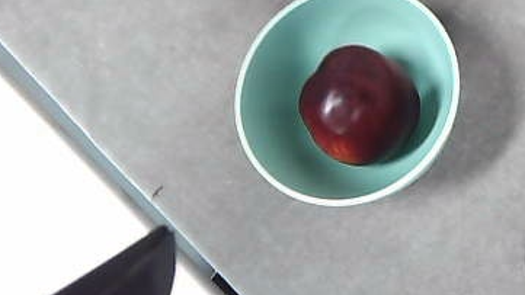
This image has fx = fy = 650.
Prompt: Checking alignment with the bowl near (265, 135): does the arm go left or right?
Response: left

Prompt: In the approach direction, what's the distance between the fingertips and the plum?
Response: 19.6 cm

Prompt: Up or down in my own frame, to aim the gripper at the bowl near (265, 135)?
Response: down

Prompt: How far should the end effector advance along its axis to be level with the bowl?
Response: 21.4 cm

